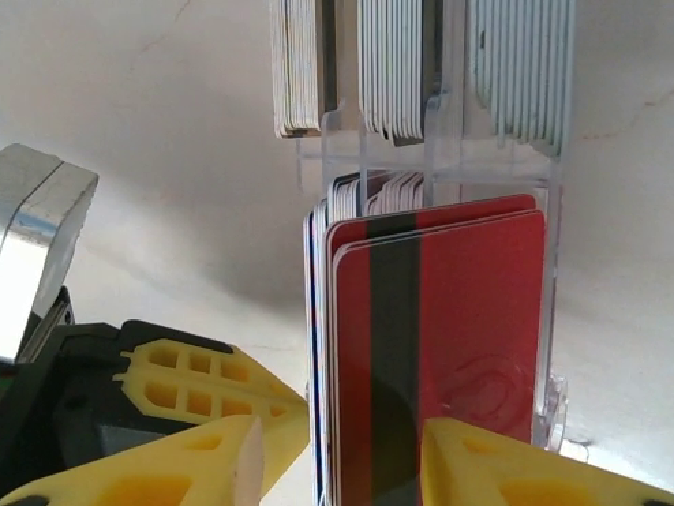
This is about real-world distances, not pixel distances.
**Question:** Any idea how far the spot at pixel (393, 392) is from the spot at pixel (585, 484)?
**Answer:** ~3.4 cm

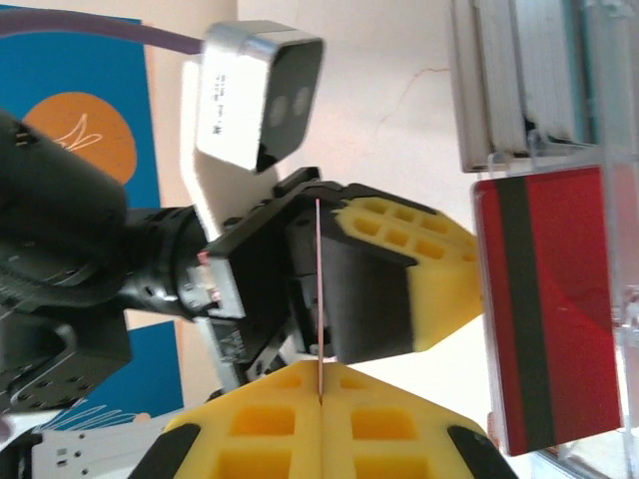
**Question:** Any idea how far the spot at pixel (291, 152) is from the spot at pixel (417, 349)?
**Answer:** ~8.8 cm

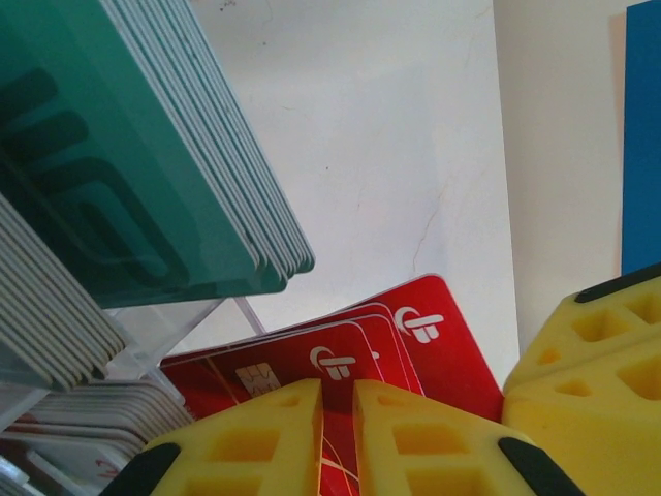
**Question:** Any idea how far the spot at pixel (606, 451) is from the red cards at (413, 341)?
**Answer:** ~4.1 cm

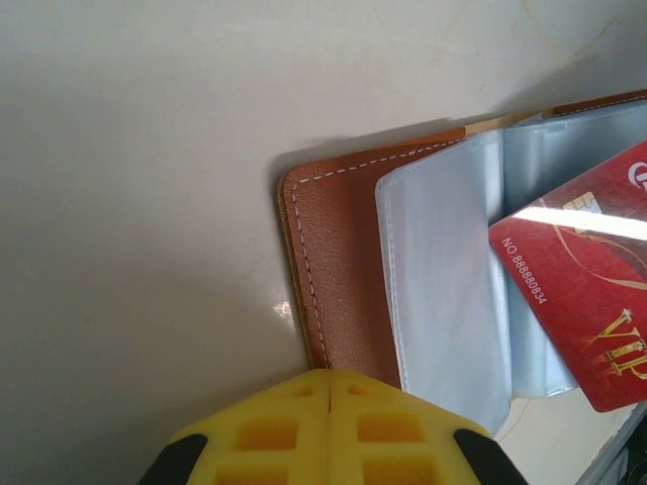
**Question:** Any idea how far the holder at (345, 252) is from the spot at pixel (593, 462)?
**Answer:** ~24.5 cm

